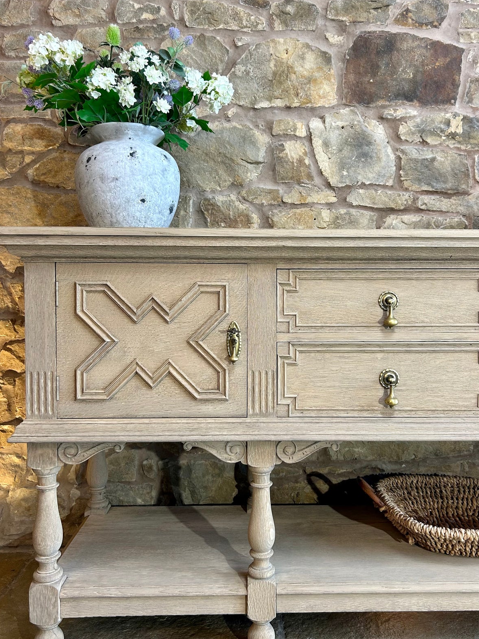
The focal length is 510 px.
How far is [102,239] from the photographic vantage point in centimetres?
141

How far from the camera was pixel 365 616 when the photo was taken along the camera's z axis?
1.70 m

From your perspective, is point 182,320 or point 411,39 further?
point 411,39

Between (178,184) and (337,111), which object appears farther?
(337,111)

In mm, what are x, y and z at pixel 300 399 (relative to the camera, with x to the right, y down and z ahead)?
(177, 233, 1482)

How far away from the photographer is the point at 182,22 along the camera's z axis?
197cm

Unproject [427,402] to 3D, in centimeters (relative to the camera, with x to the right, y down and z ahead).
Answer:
(55, 24, 148)

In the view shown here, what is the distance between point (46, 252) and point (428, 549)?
1.50 metres

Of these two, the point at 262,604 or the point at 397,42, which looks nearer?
the point at 262,604

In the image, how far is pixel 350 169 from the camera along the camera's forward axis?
6.54ft

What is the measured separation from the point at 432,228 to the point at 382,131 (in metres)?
0.44

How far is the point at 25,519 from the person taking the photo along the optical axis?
2123 mm

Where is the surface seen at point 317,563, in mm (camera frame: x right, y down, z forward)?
(242, 755, 1585)

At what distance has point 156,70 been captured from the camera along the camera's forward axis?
156 cm

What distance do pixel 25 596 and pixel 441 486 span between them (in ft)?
5.08

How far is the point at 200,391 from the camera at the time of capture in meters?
1.48

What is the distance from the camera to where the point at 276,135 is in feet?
6.56

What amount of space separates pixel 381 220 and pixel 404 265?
2.01 ft

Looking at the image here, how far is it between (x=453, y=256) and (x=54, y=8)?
5.77 feet

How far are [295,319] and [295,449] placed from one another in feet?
1.26

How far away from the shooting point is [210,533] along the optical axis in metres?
1.79
